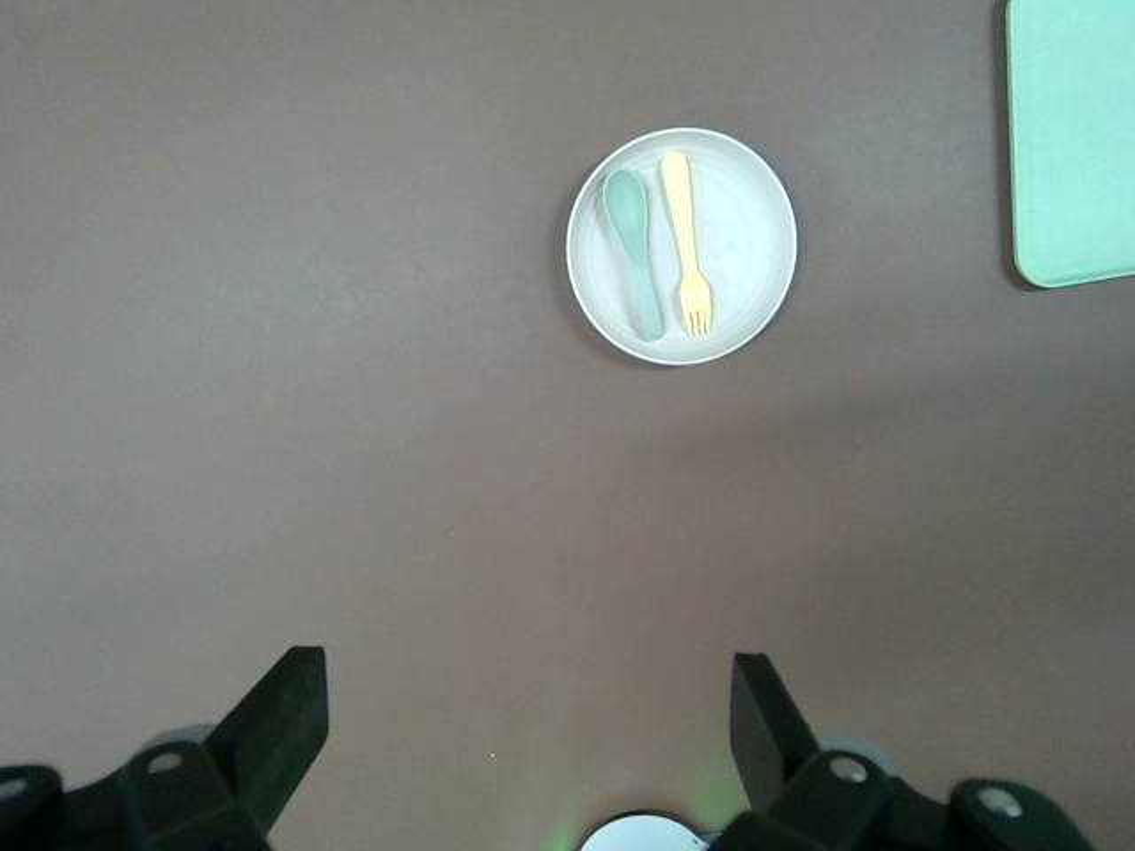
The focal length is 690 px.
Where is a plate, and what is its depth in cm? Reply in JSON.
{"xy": [742, 208], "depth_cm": 60.5}
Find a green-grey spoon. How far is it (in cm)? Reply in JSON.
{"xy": [625, 194], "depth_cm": 59.4}
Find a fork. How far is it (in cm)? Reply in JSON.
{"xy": [696, 296], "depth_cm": 61.1}
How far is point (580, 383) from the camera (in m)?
0.64
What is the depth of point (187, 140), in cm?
59.5
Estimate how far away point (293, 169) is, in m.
0.60
